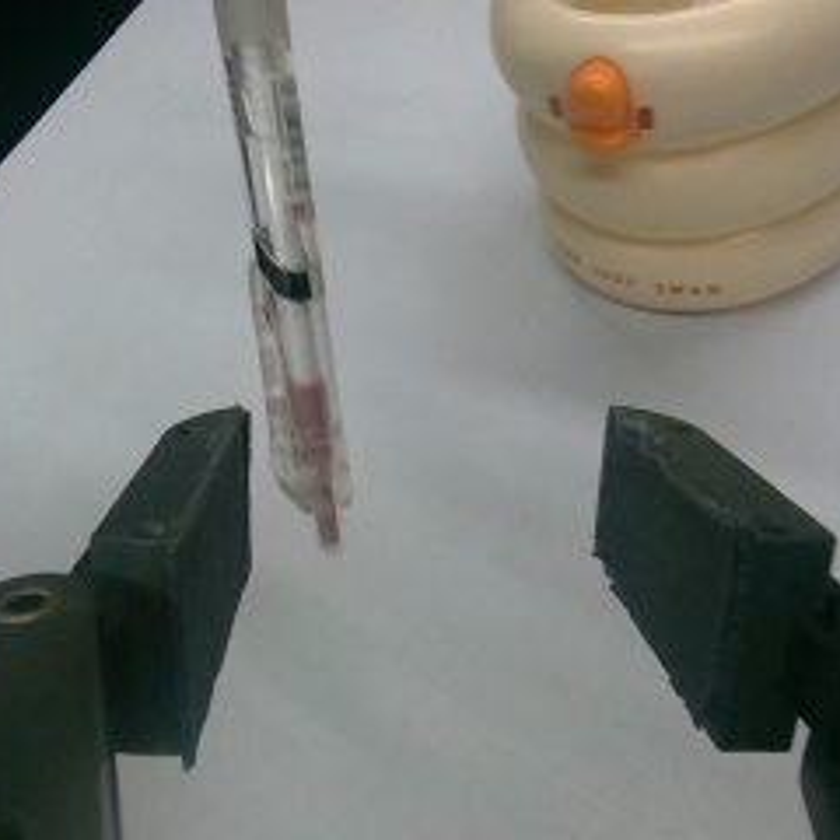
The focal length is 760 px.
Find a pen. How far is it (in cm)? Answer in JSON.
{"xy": [285, 278], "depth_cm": 13.3}
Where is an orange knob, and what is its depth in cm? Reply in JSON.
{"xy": [600, 113], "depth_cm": 17.1}
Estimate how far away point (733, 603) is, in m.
0.07
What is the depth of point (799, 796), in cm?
16.5
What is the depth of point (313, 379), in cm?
14.0
